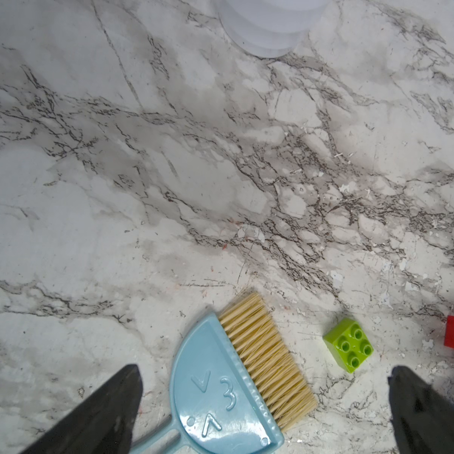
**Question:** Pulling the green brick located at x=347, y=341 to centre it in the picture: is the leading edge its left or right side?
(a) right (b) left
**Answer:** b

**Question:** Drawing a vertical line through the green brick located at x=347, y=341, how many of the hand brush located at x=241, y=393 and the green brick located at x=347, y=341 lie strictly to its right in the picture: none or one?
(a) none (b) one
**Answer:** a

